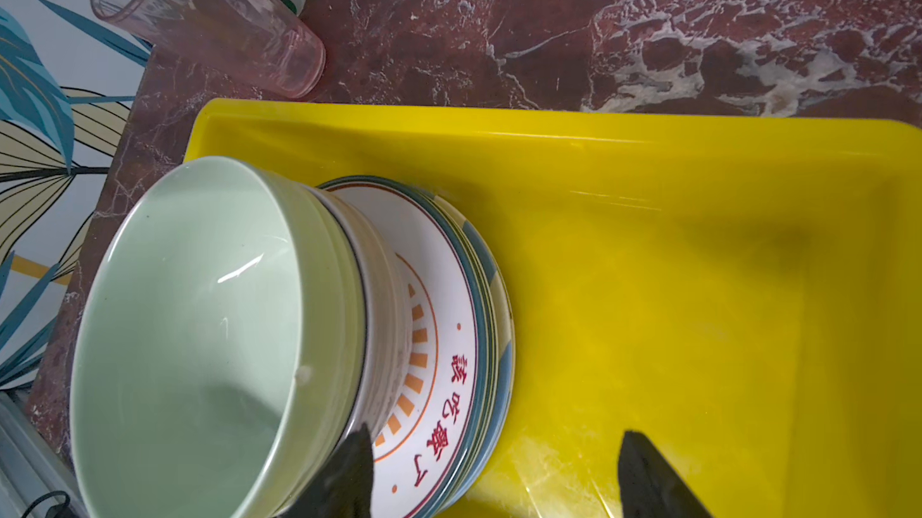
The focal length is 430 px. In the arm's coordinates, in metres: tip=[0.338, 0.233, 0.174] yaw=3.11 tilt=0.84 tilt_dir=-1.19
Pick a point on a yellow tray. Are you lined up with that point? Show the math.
Yellow tray: pixel (716, 297)
Going straight down, the gripper lands at: (604, 383)
Gap right in the image: about 0.060 m
Gap up in the image: about 0.040 m
Image right, in the arm's axes = (cos(yaw), sin(yaw)) = (cos(3.11), sin(3.11)) = (-1.000, 0.032)
Image up, in the arm's axes = (-sin(yaw), cos(yaw)) = (-0.032, -1.000)
Move = gap right * image right + gap up * image up = 0.060 * (-1.000, 0.032) + 0.040 * (-0.032, -1.000) = (-0.061, -0.038) m
New position = tip + move = (0.338, 0.233) + (-0.061, -0.038) = (0.277, 0.195) m
Length of the move = sqrt((-0.061)^2 + (-0.038)^2) = 0.072 m
Lined up (within 0.02 m)? 0.072 >= 0.02, so no
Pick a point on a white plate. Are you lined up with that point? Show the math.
White plate: pixel (456, 289)
Going straight down, the gripper lands at: (604, 383)
Gap right in the image: about -0.070 m
Gap up in the image: about 0.047 m
Image right, in the arm's axes = (cos(yaw), sin(yaw)) = (cos(3.11), sin(3.11)) = (-1.000, 0.032)
Image up, in the arm's axes = (-sin(yaw), cos(yaw)) = (-0.032, -1.000)
Move = gap right * image right + gap up * image up = -0.070 * (-1.000, 0.032) + 0.047 * (-0.032, -1.000) = (0.068, -0.049) m
New position = tip + move = (0.338, 0.233) + (0.068, -0.049) = (0.406, 0.184) m
Length of the move = sqrt(0.068^2 + (-0.049)^2) = 0.084 m
Lined up (within 0.02 m)? 0.084 >= 0.02, so no
